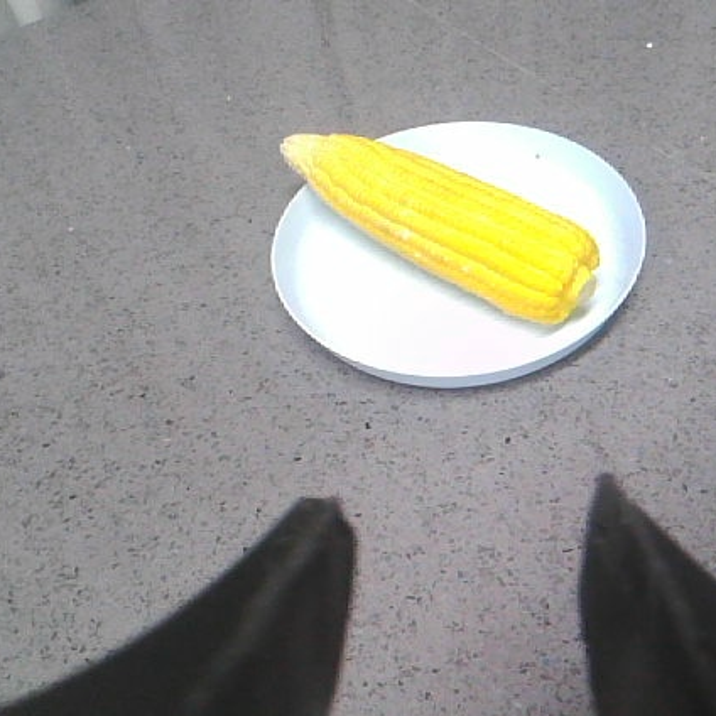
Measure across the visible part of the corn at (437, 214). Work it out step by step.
Actual span ≈ 4.7 cm
Edge pixels: (414, 262), (459, 172)
Span in pixels = √((459 - 414)² + (262 - 172)²) = 101 px
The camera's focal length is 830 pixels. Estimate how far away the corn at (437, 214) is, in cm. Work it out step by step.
Depth = focal length × actual span / span in pixels = 830 × 4.7 / 101 = 38.6 cm
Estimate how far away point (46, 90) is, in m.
0.56
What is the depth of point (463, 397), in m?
0.36
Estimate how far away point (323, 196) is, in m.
0.42
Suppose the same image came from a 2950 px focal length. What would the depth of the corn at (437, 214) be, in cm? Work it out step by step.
Depth = focal length × actual span / span in pixels = 2950 × 4.7 / 101 = 137.3 cm
